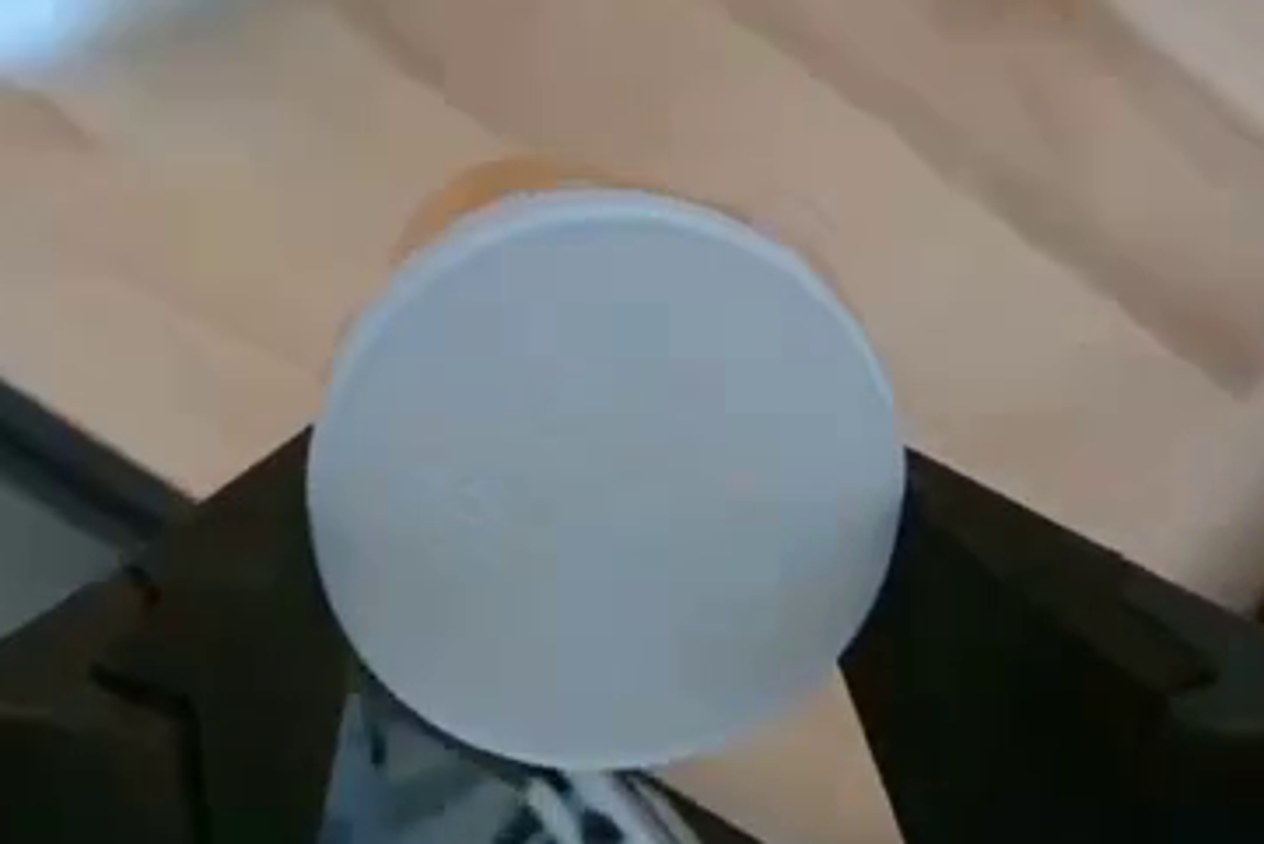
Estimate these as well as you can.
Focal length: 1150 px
the white cap at pixel [603, 488] camera depth (m): 0.082
the white cap at pixel [603, 488] aperture needed (m): 0.045
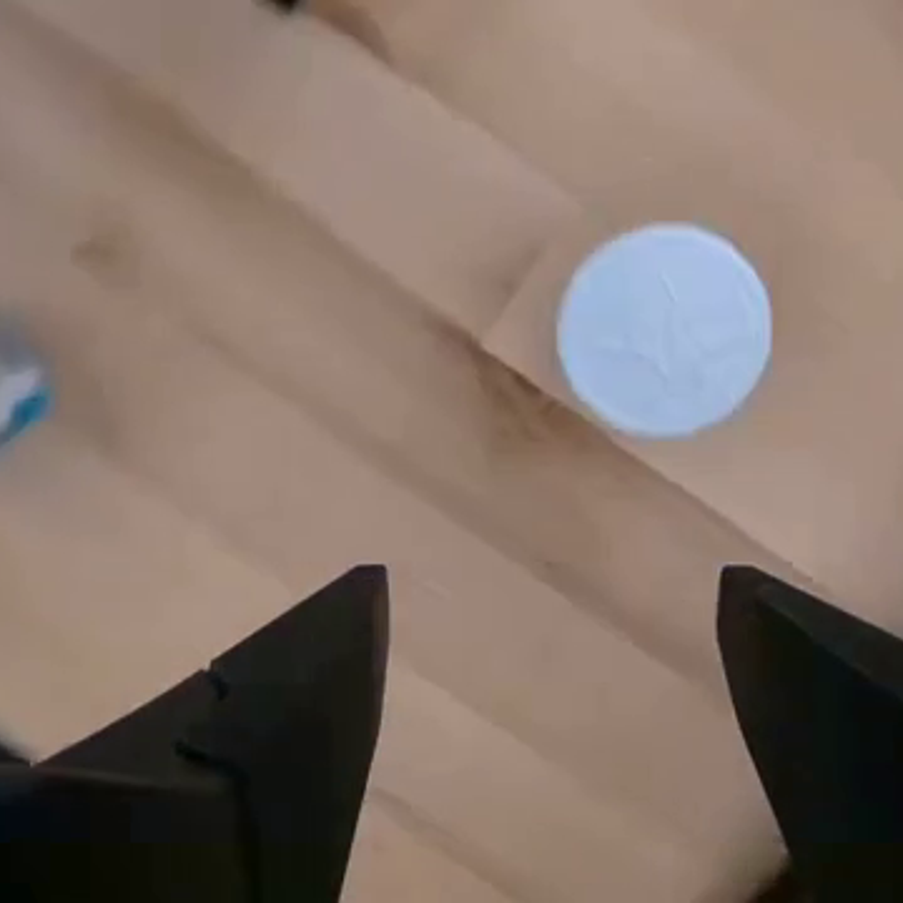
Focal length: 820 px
the upright white-capped bottle at pixel [668, 329] camera depth (m): 0.145
the upright white-capped bottle at pixel [668, 329] aperture needed (m): 0.038
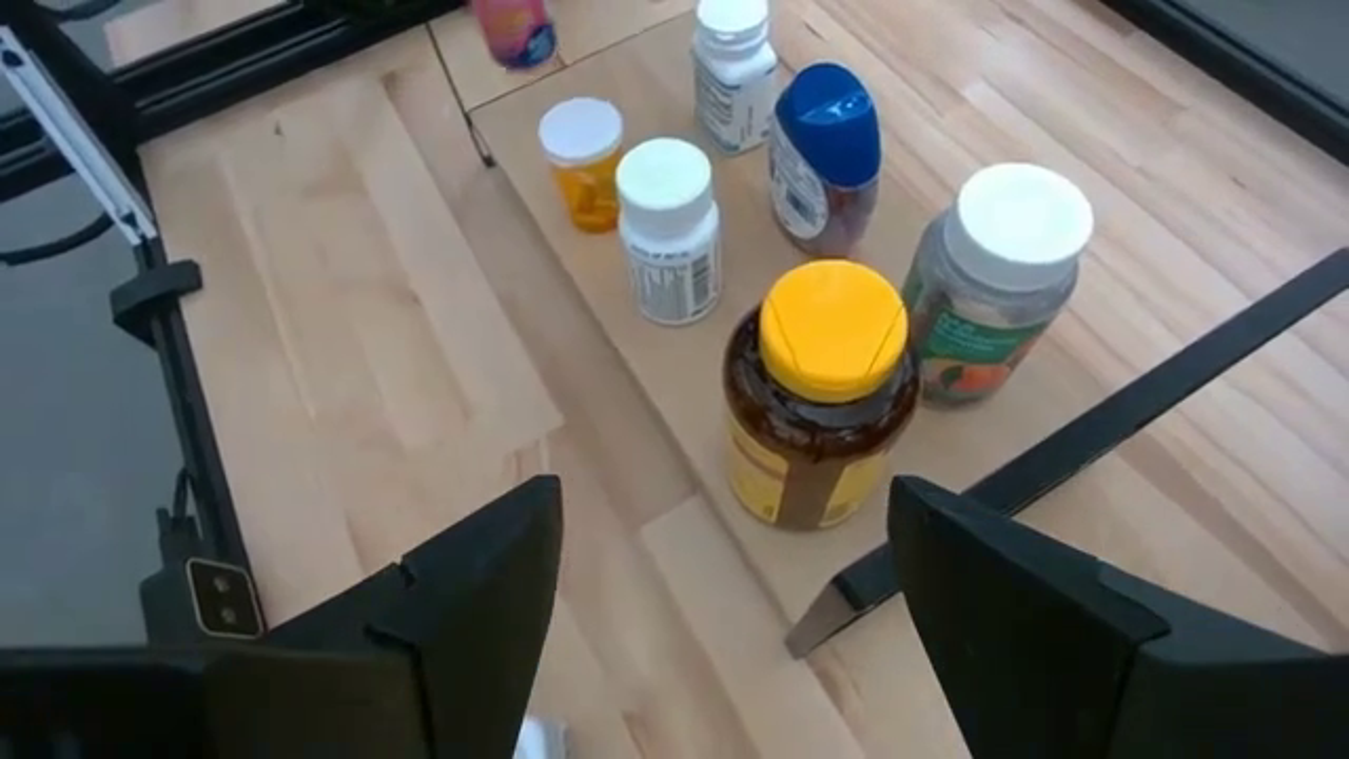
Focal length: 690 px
the yellow cap at pixel [829, 391] camera depth (m): 0.216
the yellow cap at pixel [829, 391] aperture needed (m): 0.046
